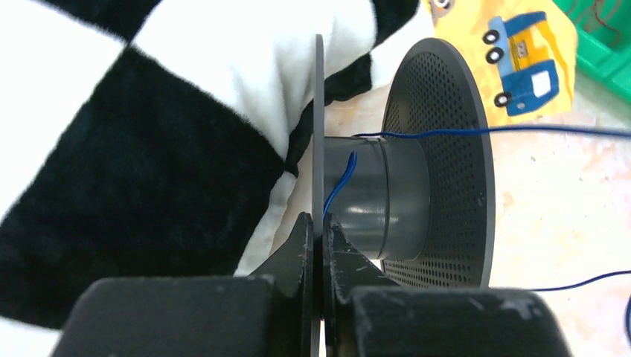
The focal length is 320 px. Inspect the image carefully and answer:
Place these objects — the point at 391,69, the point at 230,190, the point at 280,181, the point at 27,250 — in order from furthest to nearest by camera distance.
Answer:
the point at 391,69 > the point at 280,181 > the point at 230,190 > the point at 27,250

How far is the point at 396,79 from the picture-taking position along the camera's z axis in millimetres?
218

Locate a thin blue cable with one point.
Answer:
(484,132)

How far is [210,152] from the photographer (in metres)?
0.204

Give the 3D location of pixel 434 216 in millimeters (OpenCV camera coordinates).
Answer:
(58, 19, 164)

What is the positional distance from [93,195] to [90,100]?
0.052 m

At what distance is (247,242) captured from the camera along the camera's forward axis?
26.0cm

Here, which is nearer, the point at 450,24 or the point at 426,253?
the point at 426,253

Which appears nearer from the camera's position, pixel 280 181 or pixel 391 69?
pixel 280 181

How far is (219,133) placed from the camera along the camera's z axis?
0.205m

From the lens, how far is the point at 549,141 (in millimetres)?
367

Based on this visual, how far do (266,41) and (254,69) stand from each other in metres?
0.021

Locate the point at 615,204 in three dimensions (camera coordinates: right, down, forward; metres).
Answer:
(0.328, 0.029, 0.353)

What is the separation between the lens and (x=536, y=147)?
0.366 m

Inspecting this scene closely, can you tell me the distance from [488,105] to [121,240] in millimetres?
363

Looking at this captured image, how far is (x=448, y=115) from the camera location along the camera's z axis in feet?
0.502

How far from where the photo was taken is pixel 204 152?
0.201 meters

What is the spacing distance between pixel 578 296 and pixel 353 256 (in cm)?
37.4

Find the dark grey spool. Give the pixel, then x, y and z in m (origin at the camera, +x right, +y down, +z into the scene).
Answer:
[387,197], at (0.036, 0.010, 0.175)
